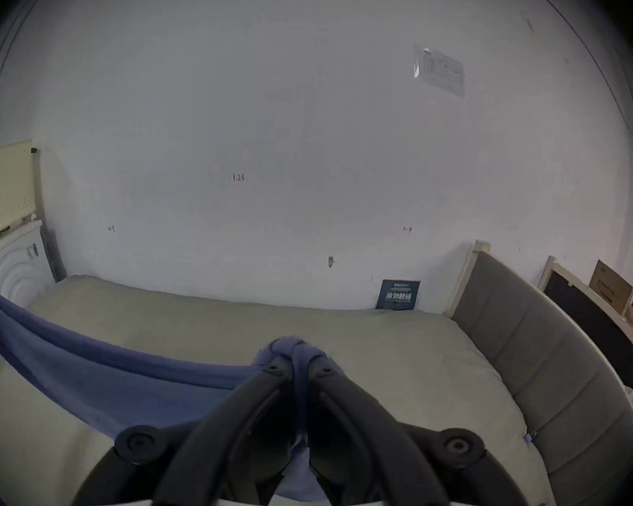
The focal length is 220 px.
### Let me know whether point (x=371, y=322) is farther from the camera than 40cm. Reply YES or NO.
YES

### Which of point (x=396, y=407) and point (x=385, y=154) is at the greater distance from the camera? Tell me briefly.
It would be point (x=385, y=154).

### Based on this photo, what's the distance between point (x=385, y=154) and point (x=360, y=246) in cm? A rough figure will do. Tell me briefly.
Just about 33cm.

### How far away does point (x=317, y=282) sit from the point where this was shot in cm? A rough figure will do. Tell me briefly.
I'd estimate 81cm.

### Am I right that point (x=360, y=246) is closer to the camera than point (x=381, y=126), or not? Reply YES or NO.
NO

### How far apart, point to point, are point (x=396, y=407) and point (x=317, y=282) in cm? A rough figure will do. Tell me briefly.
roughly 50cm

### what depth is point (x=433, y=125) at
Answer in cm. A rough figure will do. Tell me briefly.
61cm, roughly.

